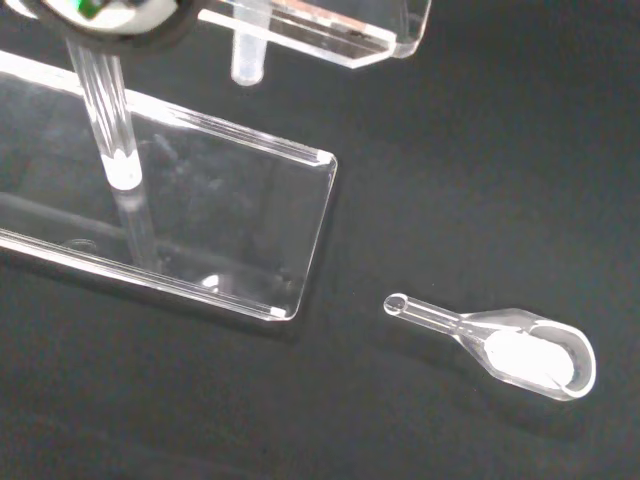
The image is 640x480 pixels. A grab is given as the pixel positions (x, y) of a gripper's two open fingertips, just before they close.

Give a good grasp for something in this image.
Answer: [[495, 380], [512, 296]]

